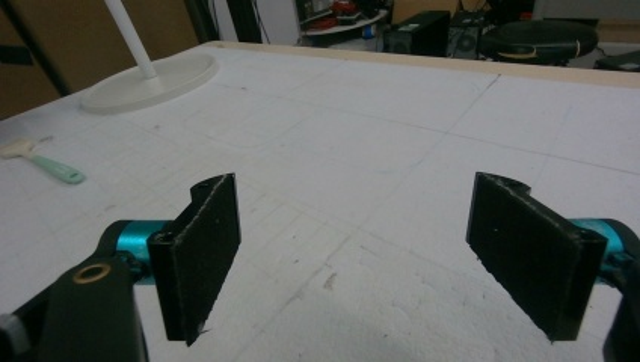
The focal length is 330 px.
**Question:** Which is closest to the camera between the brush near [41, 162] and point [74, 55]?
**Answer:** the brush near [41, 162]

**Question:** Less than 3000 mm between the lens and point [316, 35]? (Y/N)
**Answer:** Y

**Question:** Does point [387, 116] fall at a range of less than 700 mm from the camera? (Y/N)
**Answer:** Y

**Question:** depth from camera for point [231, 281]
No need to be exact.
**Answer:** 182 mm

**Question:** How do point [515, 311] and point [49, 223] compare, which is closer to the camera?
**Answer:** point [515, 311]

